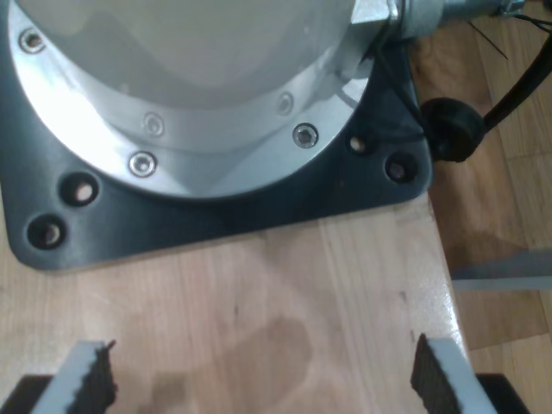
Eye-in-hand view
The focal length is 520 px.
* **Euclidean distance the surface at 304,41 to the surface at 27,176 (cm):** 12.2
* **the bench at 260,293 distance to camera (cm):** 18.3
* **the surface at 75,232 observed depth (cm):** 17.4
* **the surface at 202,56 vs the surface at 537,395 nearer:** surface at 202,56
